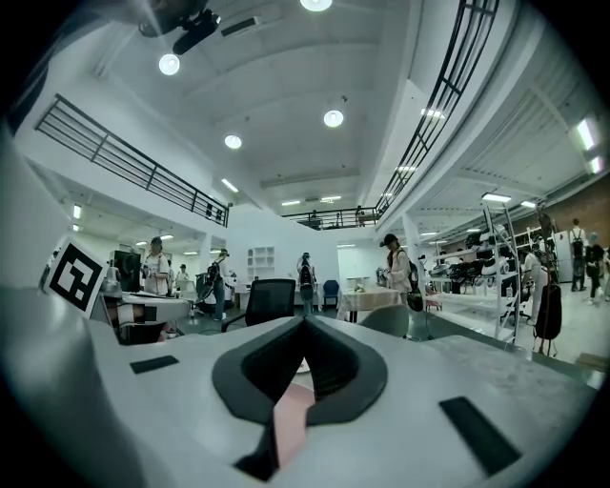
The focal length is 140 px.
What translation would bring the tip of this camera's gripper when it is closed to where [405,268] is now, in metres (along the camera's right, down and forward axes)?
(1.364, 0.243, 1.619)

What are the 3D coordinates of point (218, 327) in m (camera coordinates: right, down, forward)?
(-1.662, 1.548, 2.308)

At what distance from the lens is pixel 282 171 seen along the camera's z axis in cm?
646.6

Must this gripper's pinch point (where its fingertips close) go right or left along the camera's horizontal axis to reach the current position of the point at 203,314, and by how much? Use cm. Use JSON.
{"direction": "left", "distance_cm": 250.2}

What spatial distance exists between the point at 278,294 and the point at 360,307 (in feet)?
3.201

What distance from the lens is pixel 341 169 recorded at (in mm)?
6458

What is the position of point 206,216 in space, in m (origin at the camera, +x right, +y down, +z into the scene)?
(-3.387, -1.015, 4.314)

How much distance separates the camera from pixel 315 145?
5.044 m

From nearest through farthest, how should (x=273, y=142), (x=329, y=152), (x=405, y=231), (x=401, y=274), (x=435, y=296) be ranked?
1. (x=401, y=274)
2. (x=435, y=296)
3. (x=405, y=231)
4. (x=273, y=142)
5. (x=329, y=152)

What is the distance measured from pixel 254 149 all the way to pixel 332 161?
3383mm

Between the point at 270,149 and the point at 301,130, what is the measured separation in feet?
4.934

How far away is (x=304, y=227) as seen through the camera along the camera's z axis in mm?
4523

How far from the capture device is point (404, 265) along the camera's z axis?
5.699ft

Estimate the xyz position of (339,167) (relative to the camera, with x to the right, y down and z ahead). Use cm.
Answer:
(163.4, -380.3, 631.9)

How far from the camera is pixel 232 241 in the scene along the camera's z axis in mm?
4678

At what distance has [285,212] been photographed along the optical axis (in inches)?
366.14

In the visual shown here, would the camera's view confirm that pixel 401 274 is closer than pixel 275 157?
Yes

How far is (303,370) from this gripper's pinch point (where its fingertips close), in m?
0.361

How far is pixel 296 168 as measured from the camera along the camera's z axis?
6339mm

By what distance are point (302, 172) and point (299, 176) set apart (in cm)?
33.4

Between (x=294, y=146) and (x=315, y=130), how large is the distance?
1.077 m

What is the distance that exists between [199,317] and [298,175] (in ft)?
23.047

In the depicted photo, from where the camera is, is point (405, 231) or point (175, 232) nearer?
point (405, 231)

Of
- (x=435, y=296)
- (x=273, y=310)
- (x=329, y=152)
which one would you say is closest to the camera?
(x=273, y=310)

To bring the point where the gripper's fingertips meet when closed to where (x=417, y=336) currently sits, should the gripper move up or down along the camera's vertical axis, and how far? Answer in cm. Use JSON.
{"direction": "down", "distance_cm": 126.3}

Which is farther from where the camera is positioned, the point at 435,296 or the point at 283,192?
the point at 283,192

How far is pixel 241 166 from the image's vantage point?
19.236ft
